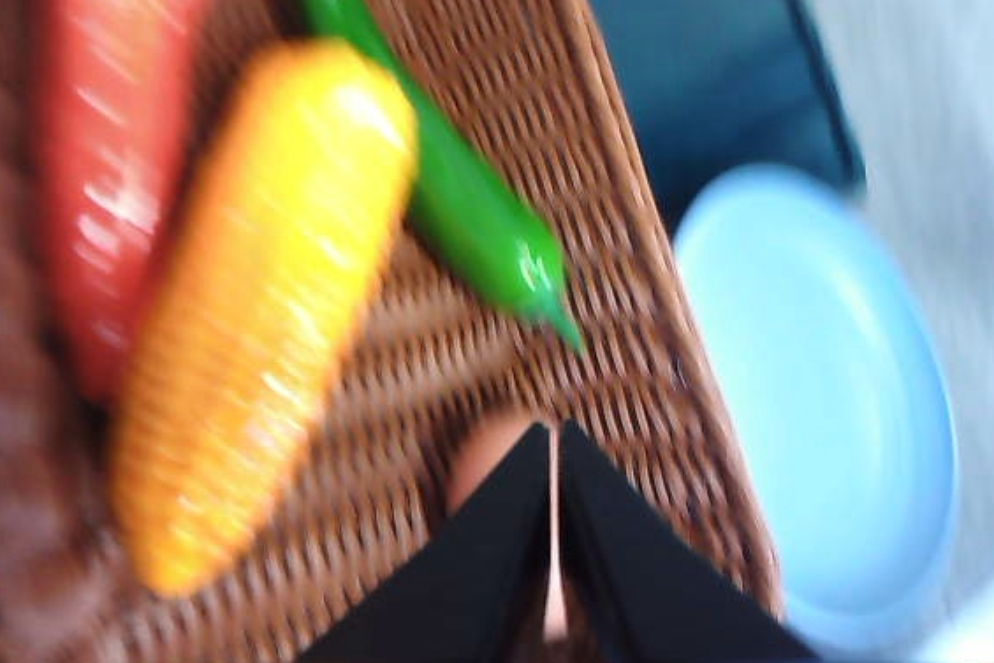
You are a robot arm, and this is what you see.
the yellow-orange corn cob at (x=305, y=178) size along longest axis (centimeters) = 13.6
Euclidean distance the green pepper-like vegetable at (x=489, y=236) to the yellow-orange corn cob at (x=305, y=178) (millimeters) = 65
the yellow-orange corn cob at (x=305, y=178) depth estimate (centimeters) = 19.7
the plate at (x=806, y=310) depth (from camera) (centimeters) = 40.5
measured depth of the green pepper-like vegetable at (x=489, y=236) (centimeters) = 24.6
